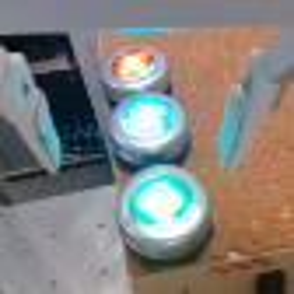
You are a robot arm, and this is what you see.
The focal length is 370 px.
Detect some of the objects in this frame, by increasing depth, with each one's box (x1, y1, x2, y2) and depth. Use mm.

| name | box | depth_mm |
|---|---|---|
| round silver push light | [119, 164, 214, 259] | 250 |
| round silver push light | [108, 91, 189, 164] | 296 |
| round silver push light | [102, 46, 172, 102] | 347 |

